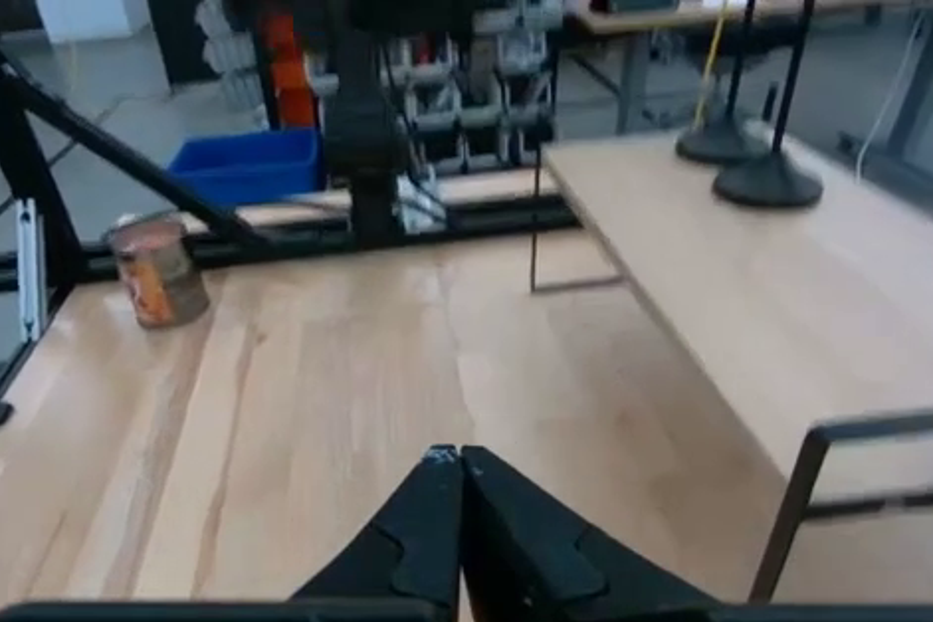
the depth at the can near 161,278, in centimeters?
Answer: 62.8
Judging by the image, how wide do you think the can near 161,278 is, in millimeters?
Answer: 67
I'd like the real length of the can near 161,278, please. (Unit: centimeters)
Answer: 11.5
